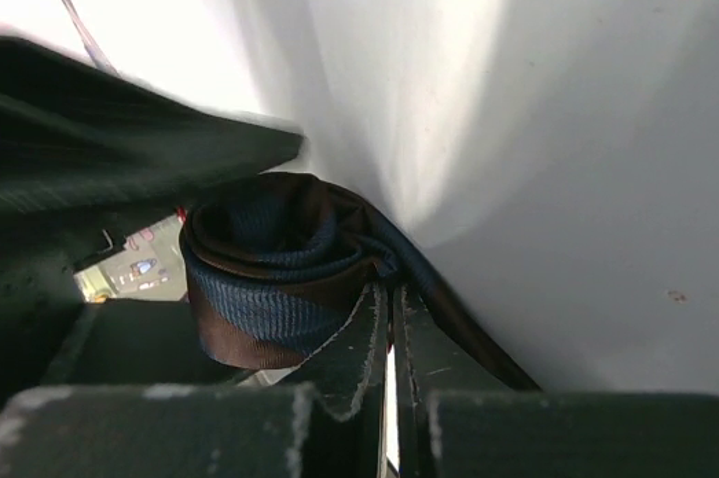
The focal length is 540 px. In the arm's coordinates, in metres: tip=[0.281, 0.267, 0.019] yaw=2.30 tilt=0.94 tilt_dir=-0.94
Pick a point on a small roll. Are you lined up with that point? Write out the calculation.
Small roll: at (261, 268)
Where the gripper would land if lowered vertically: (393, 290)
Offset right in the picture ~ -0.018 m
Offset up in the picture ~ 0.013 m
Picture right, in the arm's axes = (cos(yaw), sin(yaw)) = (cos(2.30), sin(2.30)) = (-0.666, 0.746)
Picture up, in the arm's axes = (-sin(yaw), cos(yaw)) = (-0.746, -0.666)
Move = offset right * picture right + offset up * picture up = -0.018 * (-0.666, 0.746) + 0.013 * (-0.746, -0.666) = (0.002, -0.022) m
Goal = tip + move = (0.281, 0.267) + (0.002, -0.022) = (0.283, 0.245) m
Distance to move = sqrt(0.002**2 + (-0.022)**2) = 0.022 m
Lined up (within 0.02 m)? 0.022 >= 0.02, so no
